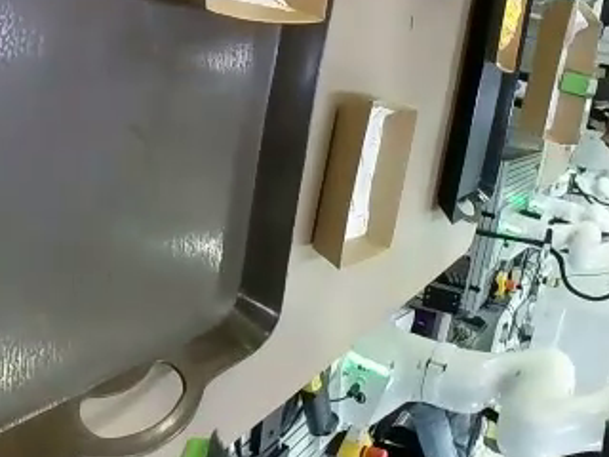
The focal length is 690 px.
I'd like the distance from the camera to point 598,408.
0.937 meters
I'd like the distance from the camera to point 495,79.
1.049 meters
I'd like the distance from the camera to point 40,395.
0.319 meters
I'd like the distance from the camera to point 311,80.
0.446 meters
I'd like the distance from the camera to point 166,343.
0.411 meters
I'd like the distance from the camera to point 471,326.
2.847 meters
